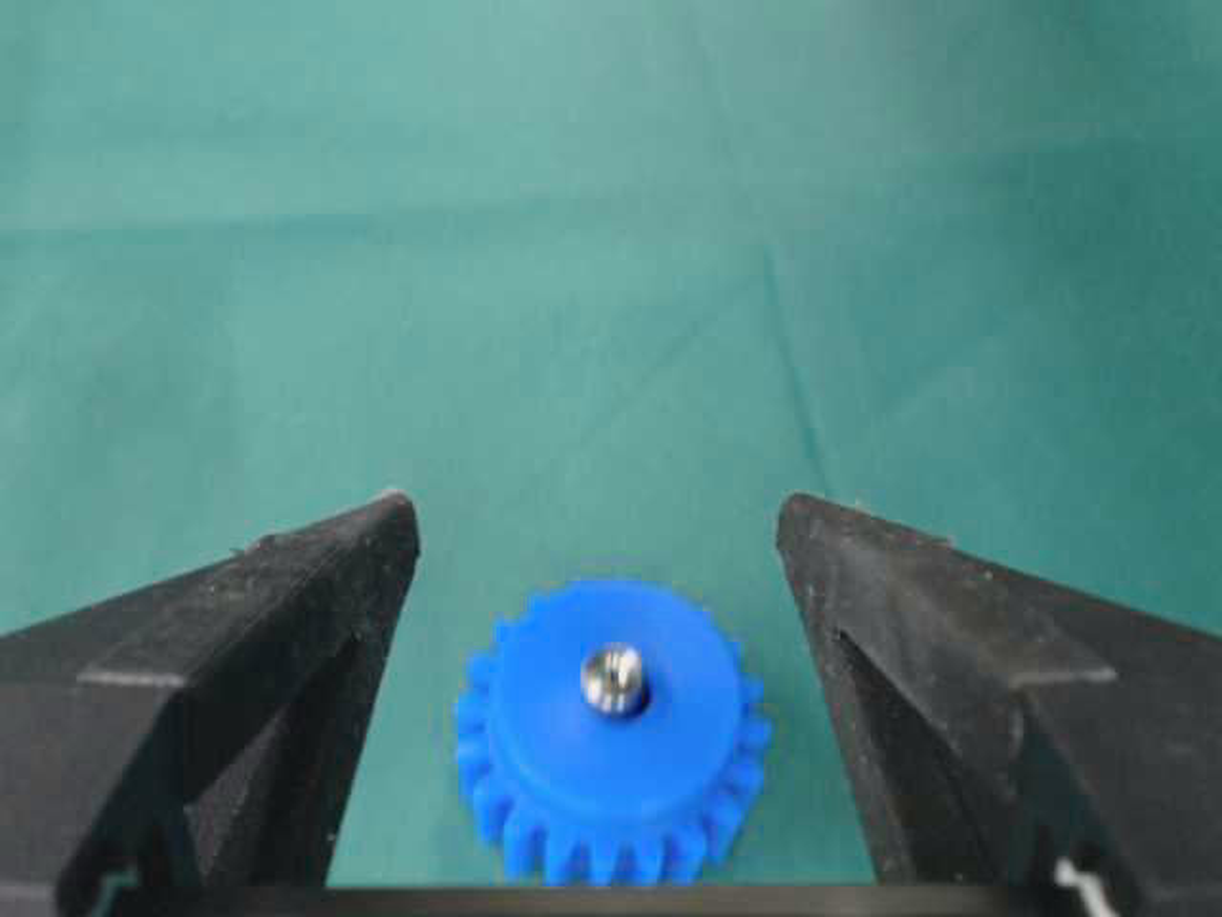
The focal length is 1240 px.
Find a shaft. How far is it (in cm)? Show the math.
Pixel: (611, 679)
Edge pixels: (605, 646), (620, 719)
Apparent span = sqrt((620 - 605)^2 + (719 - 646)^2) = 75 px
True span: about 1.4 cm
Depth = focal length * true span / apparent span = 1240 * 1.4 / 75 = 23.1 cm
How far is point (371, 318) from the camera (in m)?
0.345
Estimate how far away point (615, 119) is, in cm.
39.4
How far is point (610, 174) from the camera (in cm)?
38.1
